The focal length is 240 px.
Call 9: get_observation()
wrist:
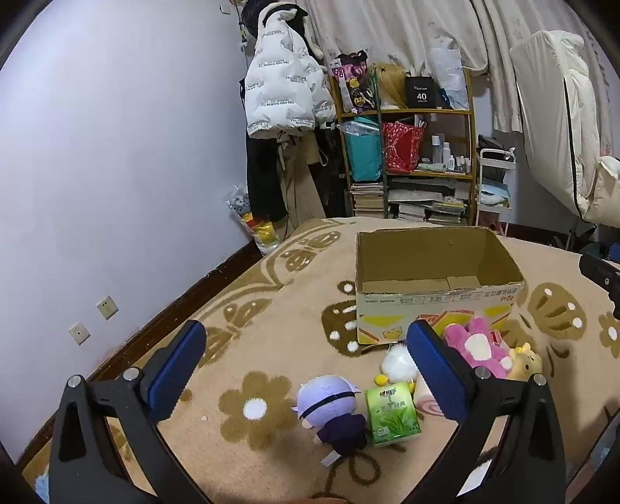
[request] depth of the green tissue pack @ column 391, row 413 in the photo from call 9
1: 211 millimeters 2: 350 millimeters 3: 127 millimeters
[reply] 1
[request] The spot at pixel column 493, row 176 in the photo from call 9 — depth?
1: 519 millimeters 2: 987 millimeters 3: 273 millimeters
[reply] 2
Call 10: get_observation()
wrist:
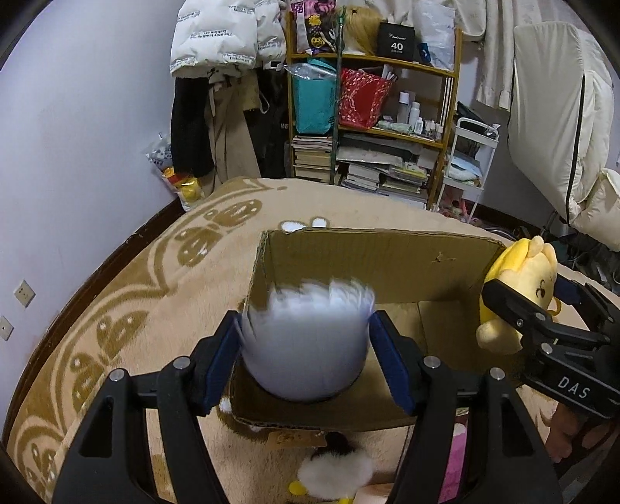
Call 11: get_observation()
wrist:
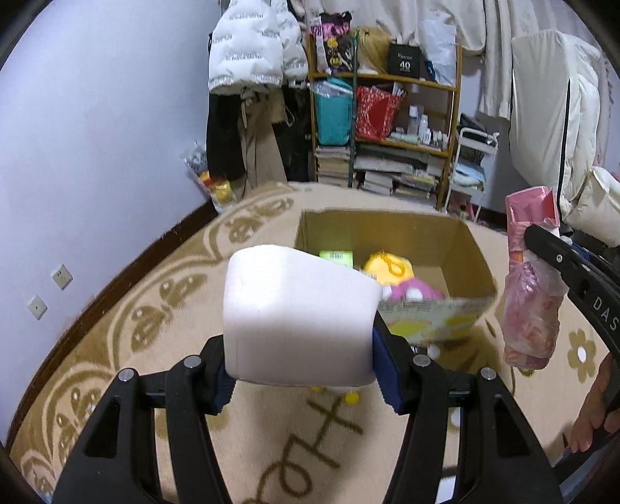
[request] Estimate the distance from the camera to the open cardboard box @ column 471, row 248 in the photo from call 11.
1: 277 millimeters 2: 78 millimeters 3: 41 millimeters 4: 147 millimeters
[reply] 1
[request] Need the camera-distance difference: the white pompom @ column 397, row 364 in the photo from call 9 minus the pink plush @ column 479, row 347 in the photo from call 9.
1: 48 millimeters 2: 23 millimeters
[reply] 1
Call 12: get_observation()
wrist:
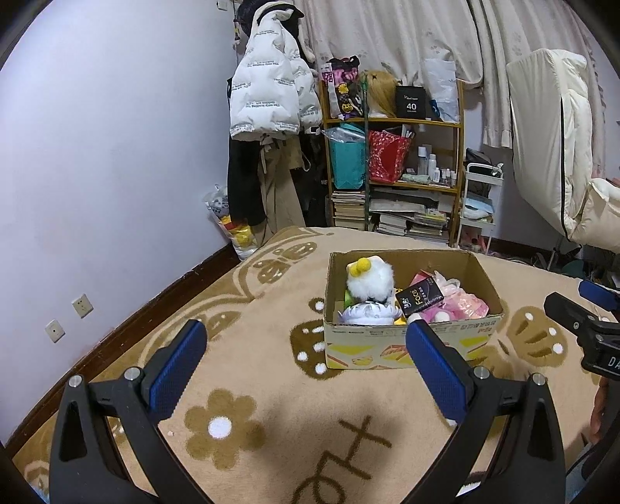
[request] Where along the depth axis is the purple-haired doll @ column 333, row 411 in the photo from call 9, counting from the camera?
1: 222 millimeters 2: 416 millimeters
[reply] 1
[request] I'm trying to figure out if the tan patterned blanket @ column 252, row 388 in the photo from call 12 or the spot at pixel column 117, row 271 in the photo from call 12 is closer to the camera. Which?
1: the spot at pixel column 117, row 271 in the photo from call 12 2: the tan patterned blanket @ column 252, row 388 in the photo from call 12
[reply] 2
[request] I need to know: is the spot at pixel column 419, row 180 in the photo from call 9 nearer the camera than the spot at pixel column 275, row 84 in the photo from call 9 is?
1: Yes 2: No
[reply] 2
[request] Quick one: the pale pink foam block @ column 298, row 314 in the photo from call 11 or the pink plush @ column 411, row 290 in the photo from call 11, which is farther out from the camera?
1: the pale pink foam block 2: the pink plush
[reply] 2
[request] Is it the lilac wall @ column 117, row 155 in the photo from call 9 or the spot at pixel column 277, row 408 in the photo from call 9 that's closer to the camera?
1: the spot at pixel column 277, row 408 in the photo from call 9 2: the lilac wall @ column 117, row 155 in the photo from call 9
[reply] 1
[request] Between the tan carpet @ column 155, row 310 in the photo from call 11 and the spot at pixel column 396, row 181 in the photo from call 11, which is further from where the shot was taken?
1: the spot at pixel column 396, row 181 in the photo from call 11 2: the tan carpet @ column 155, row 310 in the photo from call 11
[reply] 1
